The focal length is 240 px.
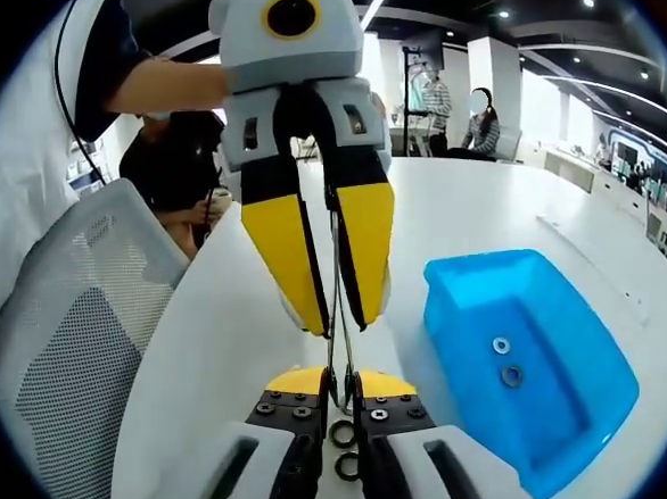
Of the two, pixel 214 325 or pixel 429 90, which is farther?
pixel 429 90

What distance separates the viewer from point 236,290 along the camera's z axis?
0.233 m

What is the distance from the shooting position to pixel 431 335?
0.161 m

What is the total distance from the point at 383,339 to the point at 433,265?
0.067 meters

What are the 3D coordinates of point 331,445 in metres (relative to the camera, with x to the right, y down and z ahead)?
(-0.002, 0.113, 0.106)

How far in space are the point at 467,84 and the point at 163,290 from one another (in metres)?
4.699

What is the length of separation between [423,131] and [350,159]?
2.256m

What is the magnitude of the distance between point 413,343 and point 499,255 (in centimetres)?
10.0

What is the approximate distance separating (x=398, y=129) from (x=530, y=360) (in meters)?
2.131

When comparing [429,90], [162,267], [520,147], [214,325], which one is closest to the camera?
[214,325]

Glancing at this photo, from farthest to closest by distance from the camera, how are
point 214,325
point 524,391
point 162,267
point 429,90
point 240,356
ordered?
1. point 429,90
2. point 162,267
3. point 214,325
4. point 240,356
5. point 524,391

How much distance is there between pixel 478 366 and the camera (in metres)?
0.096

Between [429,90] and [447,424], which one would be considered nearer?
[447,424]

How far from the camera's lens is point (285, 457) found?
4.3 centimetres

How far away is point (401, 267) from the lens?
0.796ft

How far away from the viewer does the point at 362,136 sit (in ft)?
0.316

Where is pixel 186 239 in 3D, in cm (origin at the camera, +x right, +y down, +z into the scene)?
(-49.9, -4.0, 70.7)

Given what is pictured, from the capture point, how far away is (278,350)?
16.8 centimetres

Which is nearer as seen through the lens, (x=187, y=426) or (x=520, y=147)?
(x=187, y=426)

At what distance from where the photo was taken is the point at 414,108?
5.152 ft

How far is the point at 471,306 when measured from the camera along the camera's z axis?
0.176m

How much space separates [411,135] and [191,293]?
223.9 centimetres

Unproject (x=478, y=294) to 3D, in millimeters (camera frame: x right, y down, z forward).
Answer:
(122, 37, 174)
